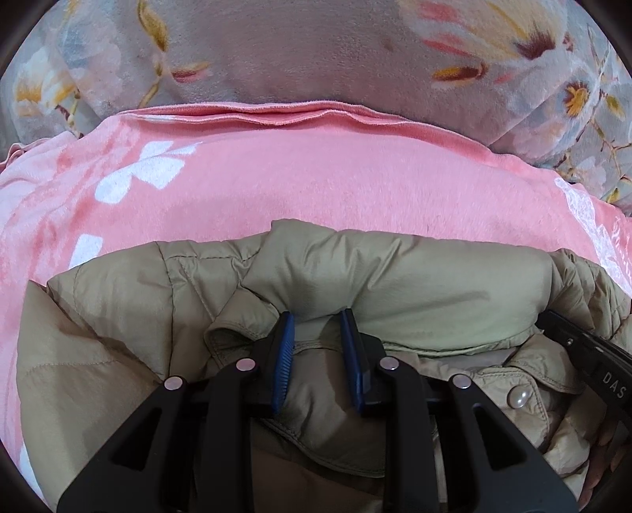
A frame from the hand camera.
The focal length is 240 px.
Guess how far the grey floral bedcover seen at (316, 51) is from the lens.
The camera is 6.1 inches from the grey floral bedcover seen at (316, 51).
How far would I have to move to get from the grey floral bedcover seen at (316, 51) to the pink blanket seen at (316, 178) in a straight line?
Just about 4.7 inches.
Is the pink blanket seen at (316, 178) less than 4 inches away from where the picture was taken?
No
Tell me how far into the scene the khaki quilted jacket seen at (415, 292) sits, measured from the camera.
Roughly 3.9 inches from the viewpoint.
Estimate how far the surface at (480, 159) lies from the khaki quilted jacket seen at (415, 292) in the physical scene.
About 9.0 inches apart.
